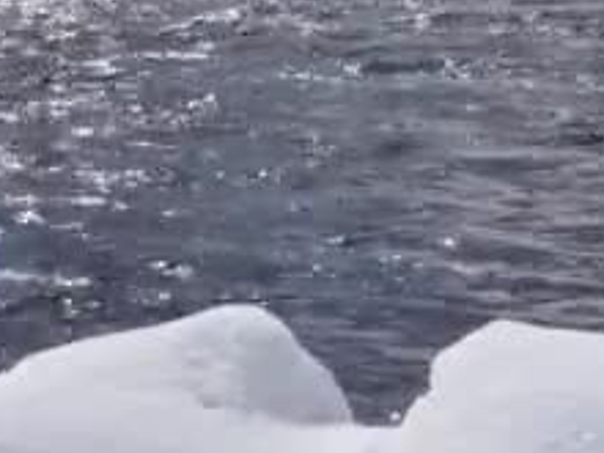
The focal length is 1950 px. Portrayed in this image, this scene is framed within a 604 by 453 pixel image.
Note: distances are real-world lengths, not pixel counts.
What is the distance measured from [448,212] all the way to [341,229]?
53 cm

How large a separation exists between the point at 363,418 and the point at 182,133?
4632 mm

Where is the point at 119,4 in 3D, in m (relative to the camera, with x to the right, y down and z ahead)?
(-1.44, -1.76, 15.37)

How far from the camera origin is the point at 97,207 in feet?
29.8

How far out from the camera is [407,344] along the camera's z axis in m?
6.97

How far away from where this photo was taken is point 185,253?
8.24 meters

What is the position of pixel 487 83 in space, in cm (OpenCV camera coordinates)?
(111, -85, 1162)

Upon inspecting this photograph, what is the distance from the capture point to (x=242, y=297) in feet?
25.0

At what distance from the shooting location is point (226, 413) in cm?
388

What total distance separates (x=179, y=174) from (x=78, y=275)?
5.94 ft

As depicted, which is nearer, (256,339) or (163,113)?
(256,339)

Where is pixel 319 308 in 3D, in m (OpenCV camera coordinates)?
(0.07, 0.31, 7.42)

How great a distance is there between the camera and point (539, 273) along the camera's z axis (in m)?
7.81

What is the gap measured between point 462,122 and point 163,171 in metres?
1.83

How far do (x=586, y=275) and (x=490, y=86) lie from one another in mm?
3916

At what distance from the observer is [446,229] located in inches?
335

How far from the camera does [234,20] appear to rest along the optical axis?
14.3 m

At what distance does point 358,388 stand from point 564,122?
4351 millimetres

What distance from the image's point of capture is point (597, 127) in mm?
10379
